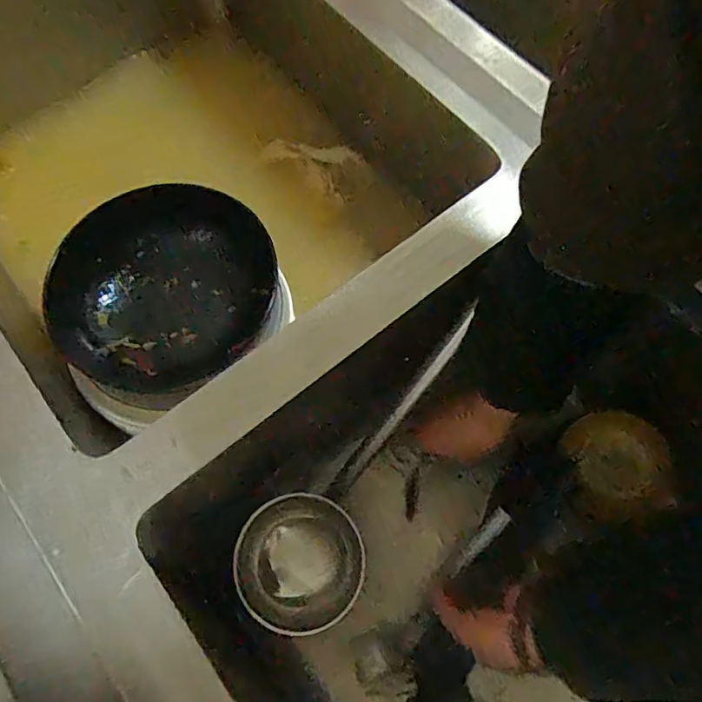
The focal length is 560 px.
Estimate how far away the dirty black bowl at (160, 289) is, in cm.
56.8
